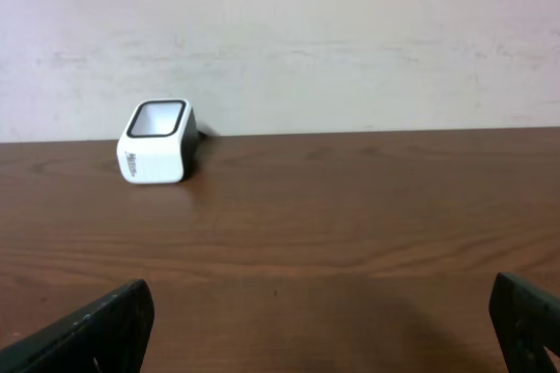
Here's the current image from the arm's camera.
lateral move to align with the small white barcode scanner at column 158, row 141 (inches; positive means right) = -8
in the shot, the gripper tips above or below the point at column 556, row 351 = above
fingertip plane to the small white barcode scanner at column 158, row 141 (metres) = 0.35
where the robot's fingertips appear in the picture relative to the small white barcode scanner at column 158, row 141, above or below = below
